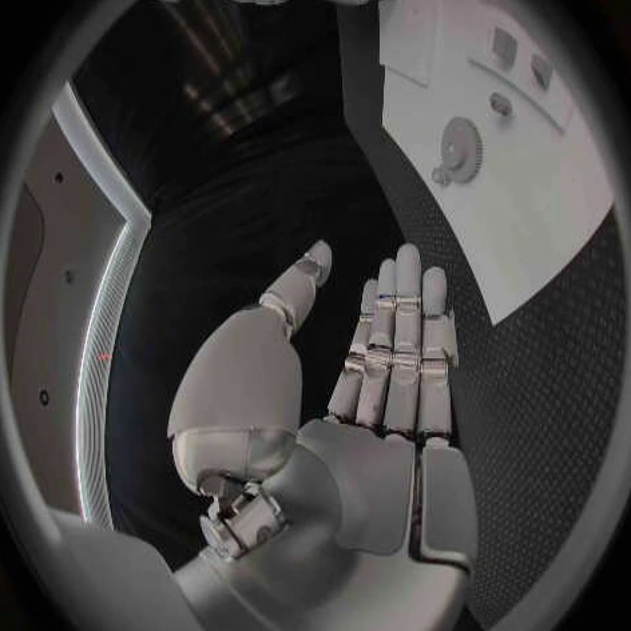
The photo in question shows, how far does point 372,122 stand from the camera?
31.3 centimetres

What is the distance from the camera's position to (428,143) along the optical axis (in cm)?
17.2

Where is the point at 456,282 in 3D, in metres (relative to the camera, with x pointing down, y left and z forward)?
(-0.036, -0.190, 0.198)

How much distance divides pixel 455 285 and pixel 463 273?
24 mm

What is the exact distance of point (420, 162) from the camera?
20.5 centimetres

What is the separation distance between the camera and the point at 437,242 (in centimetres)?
22.4

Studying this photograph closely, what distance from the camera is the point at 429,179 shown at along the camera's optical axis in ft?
0.646

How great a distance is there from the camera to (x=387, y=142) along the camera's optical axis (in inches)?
11.17

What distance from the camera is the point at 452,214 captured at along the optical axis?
173 millimetres

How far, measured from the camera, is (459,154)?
4.61 inches

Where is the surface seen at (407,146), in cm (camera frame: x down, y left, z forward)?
(-22.3, -14.9, 22.4)

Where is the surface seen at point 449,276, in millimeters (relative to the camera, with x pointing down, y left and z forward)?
(-45, -190, 212)

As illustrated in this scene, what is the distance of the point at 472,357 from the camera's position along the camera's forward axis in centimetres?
18.0
